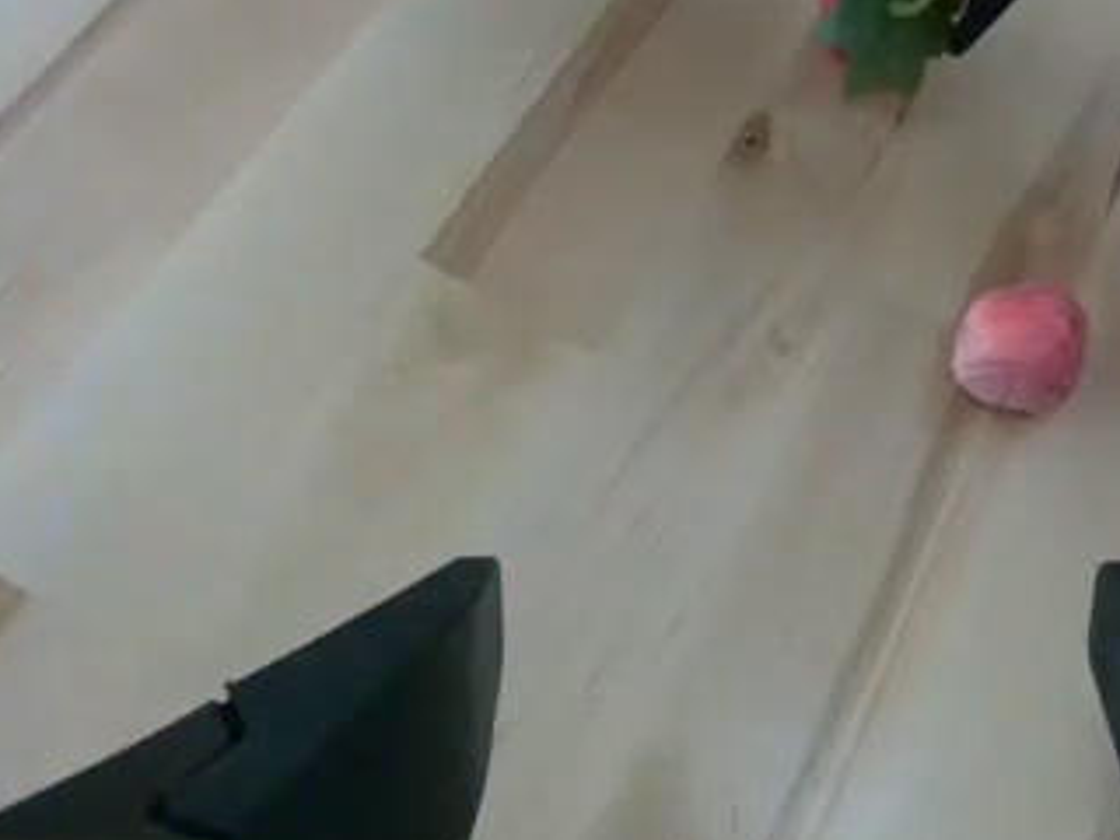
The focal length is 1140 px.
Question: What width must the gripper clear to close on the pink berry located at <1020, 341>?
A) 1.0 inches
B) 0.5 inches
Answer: A) 1.0 inches

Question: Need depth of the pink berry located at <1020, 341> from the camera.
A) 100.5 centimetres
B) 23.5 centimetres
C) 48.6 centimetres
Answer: B) 23.5 centimetres

